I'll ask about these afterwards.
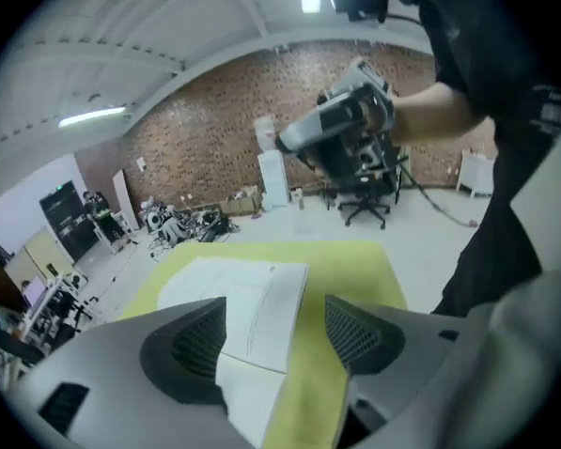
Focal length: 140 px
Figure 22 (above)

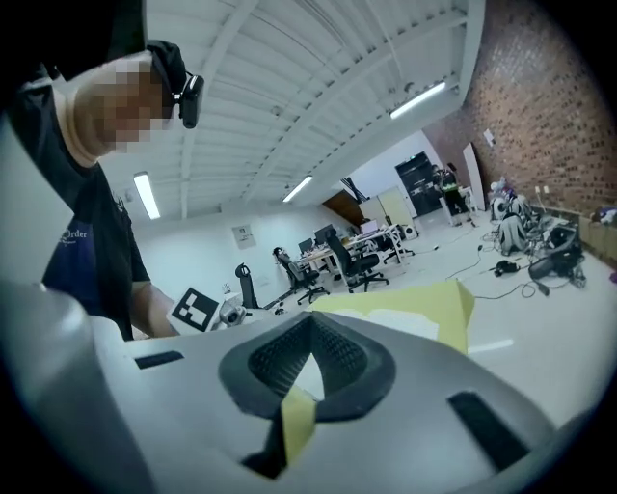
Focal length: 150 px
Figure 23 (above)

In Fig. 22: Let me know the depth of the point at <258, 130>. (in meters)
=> Approx. 1.78 m.
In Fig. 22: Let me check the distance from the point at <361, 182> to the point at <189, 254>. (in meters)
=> Approx. 1.50 m.
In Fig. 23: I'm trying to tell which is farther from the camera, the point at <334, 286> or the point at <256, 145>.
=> The point at <334, 286>.
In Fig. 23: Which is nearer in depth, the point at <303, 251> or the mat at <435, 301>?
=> The mat at <435, 301>.
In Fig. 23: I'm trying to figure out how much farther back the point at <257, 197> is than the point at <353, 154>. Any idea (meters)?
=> Approx. 0.65 m.
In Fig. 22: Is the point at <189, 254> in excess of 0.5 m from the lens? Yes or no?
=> No.
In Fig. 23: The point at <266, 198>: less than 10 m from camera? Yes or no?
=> Yes.
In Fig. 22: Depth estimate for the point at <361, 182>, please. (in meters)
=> Approx. 1.29 m.
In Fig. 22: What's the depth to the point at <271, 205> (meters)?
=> Approx. 2.32 m.
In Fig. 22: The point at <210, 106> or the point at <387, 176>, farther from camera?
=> The point at <210, 106>.
